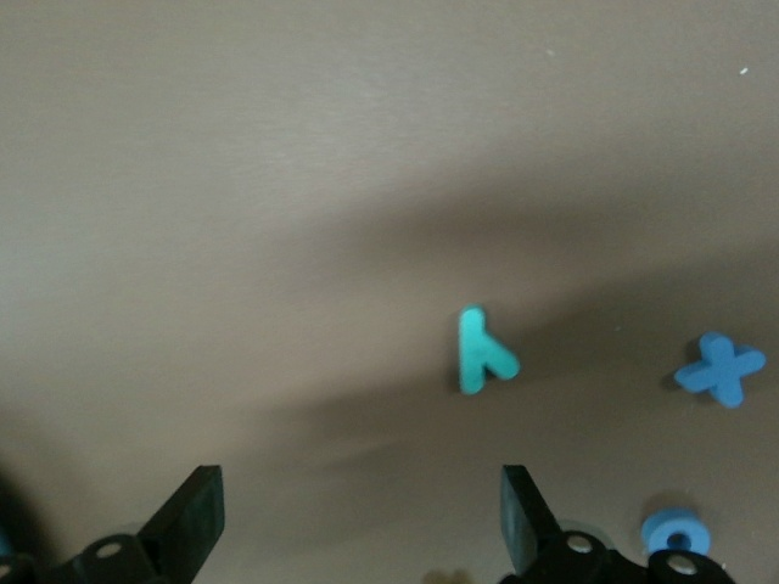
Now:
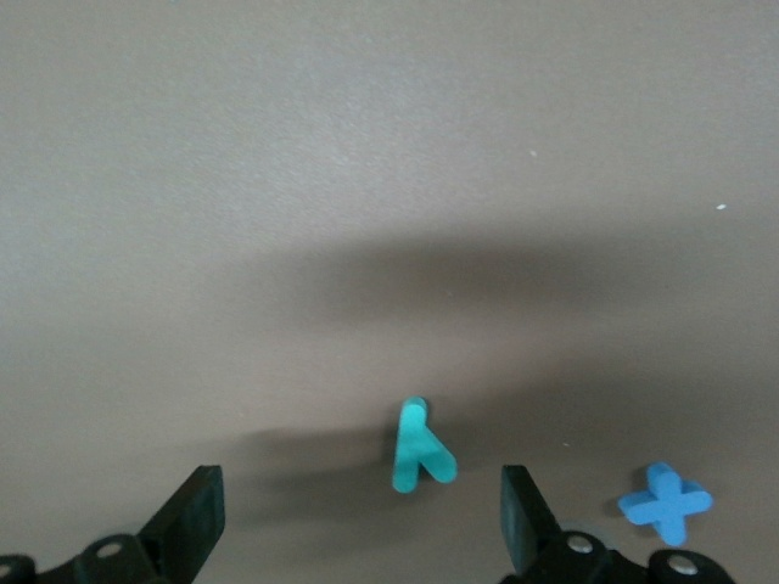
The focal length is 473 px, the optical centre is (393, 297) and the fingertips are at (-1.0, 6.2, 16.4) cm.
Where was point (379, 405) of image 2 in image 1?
[438, 319]
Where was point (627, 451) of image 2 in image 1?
[678, 328]
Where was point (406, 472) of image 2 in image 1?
[472, 374]
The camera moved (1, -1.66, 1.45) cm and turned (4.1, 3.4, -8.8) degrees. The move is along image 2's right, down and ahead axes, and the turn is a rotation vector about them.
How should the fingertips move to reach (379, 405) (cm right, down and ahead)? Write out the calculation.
Same point in image 1: (438, 319)
Lens distortion: small
Corrected for the turn = (438, 319) rotated by (-4.1, -3.4, 8.8) degrees = (404, 357)
Parallax in y = 357 - 405 = -48 px
Pixels from centre = 357 - 297 = 60 px
Depth = (focal length * move down - pixels from centre * move ahead) / parallax = (473 * (-1.66) - 60 * 1.45) / (-48) = (-785.18 - 87) / (-48) = -872.18 / (-48) = 18.2 cm
Right of the camera = (x - centre x) * depth / focal length = (379 - 393) * 18.2 / 473 = -0.5 cm
Down from the camera = (y - centre y) * depth / focal length = (405 - 297) * 18.2 / 473 = 4.2 cm
Offset = (right, down, depth) - fingertips = (-0.5, 4.2, 18.2) - (-1.0, 6.2, 16.4) = (0.5, -2.0, 1.8) cm
If I closed now, would that point be between the fingertips? no
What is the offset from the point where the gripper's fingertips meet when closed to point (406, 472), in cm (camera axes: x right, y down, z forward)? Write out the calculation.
Same point in image 1: (472, 374)
Lens distortion: small
Corrected for the turn = (472, 374) rotated by (-4.1, -3.4, 8.8) degrees = (429, 418)
Parallax in y = 418 - 472 = -54 px
Pixels from centre = 418 - 297 = 121 px
Depth = (focal length * move down - pixels from centre * move ahead) / parallax = (473 * (-1.66) - 121 * 1.45) / (-54) = (-785.18 - 175.45) / (-54) = -960.63 / (-54) = 17.8 cm
Right of the camera = (x - centre x) * depth / focal length = (406 - 393) * 17.8 / 473 = 0.5 cm
Down from the camera = (y - centre y) * depth / focal length = (472 - 297) * 17.8 / 473 = 6.6 cm
Offset = (right, down, depth) - fingertips = (0.5, 6.6, 17.8) - (-1.0, 6.2, 16.4) = (1.5, 0.4, 1.4) cm
If I closed now, would that point be between the fingertips? maybe
